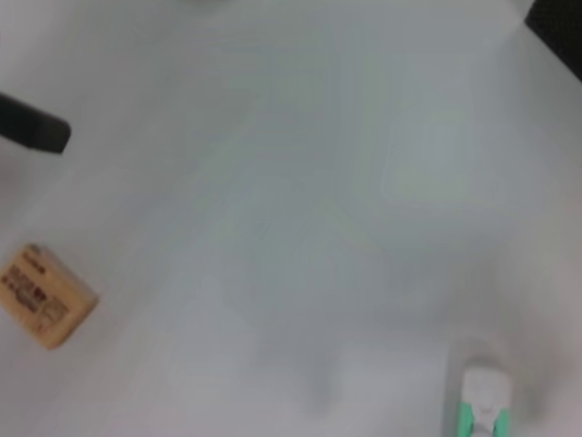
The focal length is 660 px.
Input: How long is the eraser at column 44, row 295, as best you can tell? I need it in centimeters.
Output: about 3.4 cm
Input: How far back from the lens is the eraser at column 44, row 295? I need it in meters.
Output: about 0.230 m
